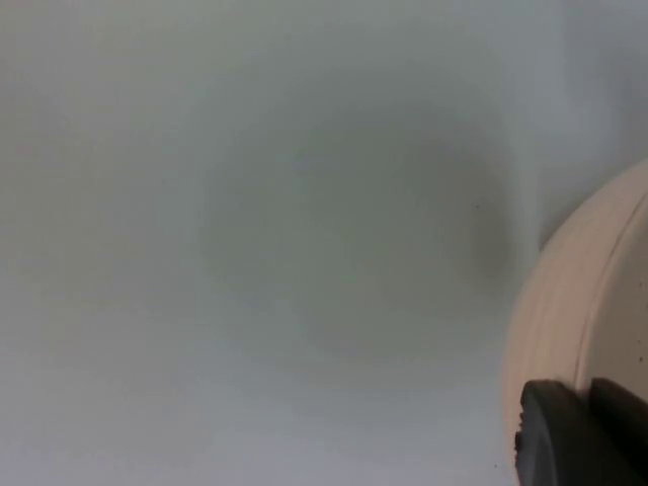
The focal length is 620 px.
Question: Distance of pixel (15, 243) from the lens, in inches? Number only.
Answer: 9.5

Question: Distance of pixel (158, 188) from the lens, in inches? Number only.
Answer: 10.2

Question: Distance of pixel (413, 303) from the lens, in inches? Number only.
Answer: 11.3

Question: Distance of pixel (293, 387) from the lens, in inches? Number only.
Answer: 10.6

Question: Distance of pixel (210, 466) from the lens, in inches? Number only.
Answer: 10.1

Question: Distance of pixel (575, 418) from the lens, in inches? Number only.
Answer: 3.9

